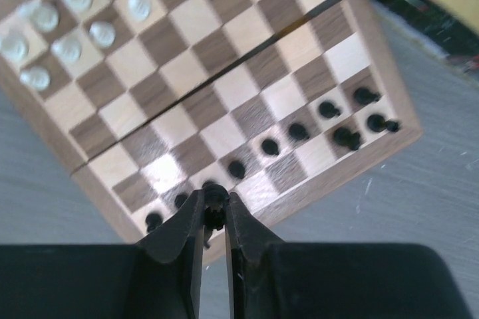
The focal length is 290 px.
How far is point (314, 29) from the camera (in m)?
0.23
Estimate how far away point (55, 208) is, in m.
0.28
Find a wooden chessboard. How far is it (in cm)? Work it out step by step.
Pixel: (145, 139)
Endpoints: (29, 120), (417, 120)
Size in the image = 417 - 29 = 388 px
Physical size ≈ 33.6 cm
Distance from the camera = focal length × physical size / size in the image = 290 × 33.6 / 388 = 25.1 cm
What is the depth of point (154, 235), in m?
0.09
